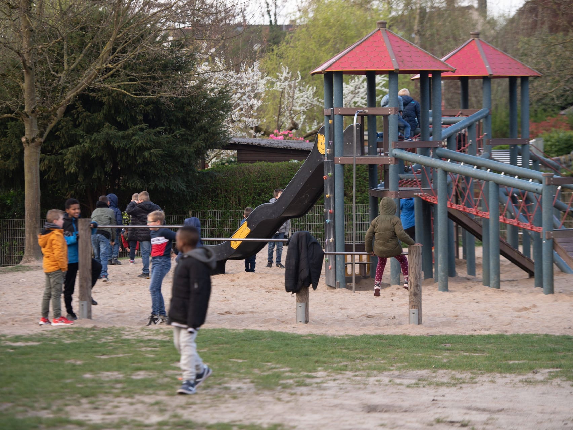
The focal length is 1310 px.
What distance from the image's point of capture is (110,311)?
18753 millimetres

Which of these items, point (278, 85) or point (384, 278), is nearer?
point (384, 278)

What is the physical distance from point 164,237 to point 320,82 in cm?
5411

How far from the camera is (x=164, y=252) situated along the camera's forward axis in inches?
633

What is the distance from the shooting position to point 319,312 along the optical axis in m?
18.9

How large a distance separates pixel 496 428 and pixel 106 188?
102 ft

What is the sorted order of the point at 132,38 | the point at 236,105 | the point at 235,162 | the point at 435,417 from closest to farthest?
the point at 435,417 < the point at 132,38 < the point at 235,162 < the point at 236,105

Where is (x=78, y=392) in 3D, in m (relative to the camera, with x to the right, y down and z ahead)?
(-1.57, 1.34, 9.89)

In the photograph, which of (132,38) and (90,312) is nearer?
(90,312)

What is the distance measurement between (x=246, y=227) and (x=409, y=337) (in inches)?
431

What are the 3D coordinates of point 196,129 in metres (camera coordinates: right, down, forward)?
(-2.69, -2.56, 39.27)

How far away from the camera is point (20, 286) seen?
2436cm

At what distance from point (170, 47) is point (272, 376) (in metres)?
27.1

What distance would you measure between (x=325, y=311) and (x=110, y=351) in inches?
249

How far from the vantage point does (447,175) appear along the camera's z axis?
23137mm

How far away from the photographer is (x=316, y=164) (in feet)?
79.6

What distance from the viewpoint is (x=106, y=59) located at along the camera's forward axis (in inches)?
1277

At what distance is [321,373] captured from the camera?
11811mm

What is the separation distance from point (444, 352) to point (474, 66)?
14600 mm

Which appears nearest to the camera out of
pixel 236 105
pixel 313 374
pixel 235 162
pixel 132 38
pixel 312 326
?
pixel 313 374

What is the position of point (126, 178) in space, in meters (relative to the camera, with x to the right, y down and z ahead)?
(-4.62, -1.04, 37.88)

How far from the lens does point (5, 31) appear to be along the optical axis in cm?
3386
